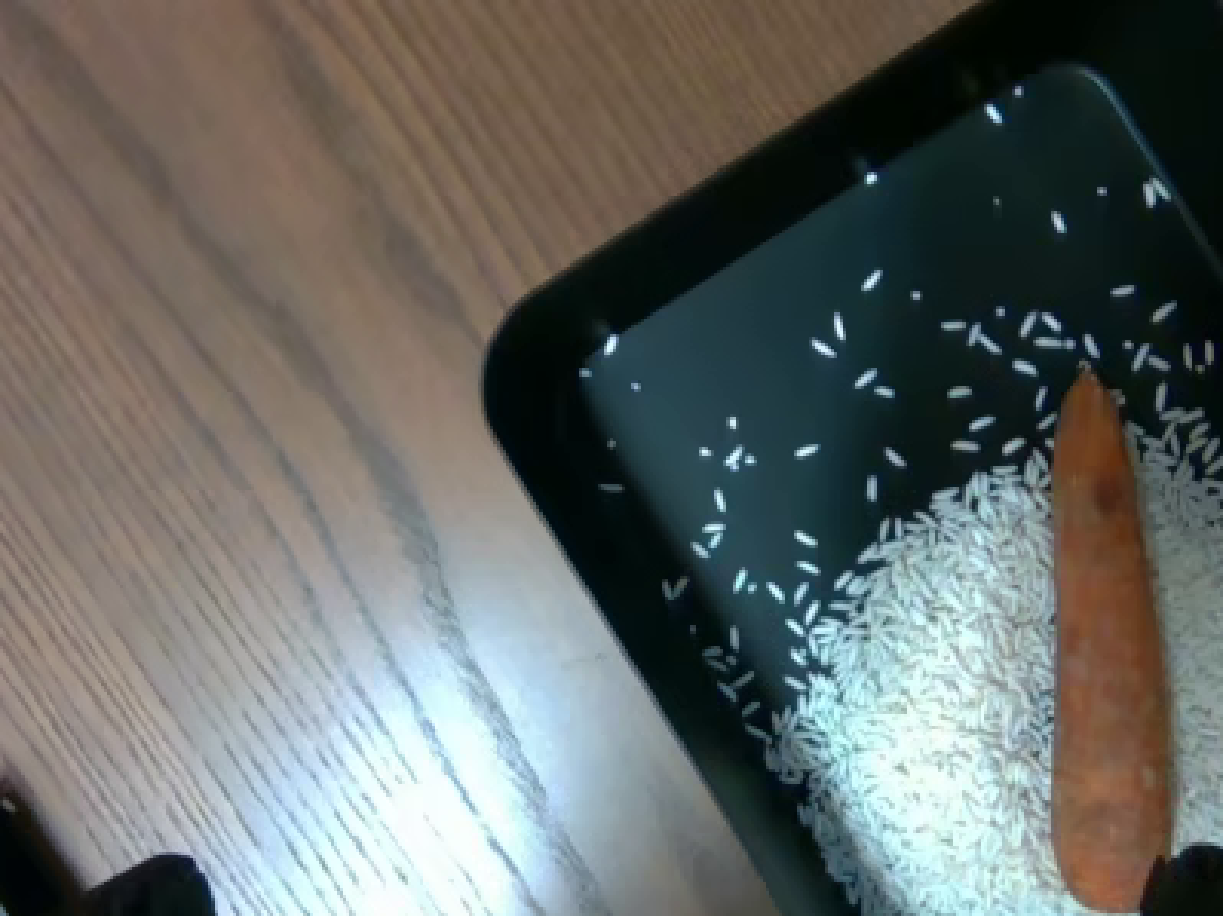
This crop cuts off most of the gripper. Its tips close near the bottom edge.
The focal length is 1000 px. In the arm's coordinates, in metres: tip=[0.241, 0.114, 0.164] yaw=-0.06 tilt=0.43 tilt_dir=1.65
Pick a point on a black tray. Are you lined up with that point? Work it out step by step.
Black tray: pixel (1163, 50)
Where the gripper would land: (713, 662)
Error right in the picture ~ 0.106 m
Error up in the picture ~ 0.150 m
Picture right, in the arm's axes = (cos(yaw), sin(yaw)) = (cos(-0.06), sin(-0.06)) = (0.998, -0.060)
Picture up, in the arm's axes = (-sin(yaw), cos(yaw)) = (0.060, 0.998)
Move = error right * picture right + error up * picture up = 0.106 * (0.998, -0.060) + 0.150 * (0.060, 0.998) = (0.115, 0.143) m
New position = tip + move = (0.241, 0.114) + (0.115, 0.143) = (0.356, 0.257) m
Distance to move = sqrt(0.115**2 + 0.143**2) = 0.184 m
Lined up (within 0.02 m)? 0.184 >= 0.02, so no
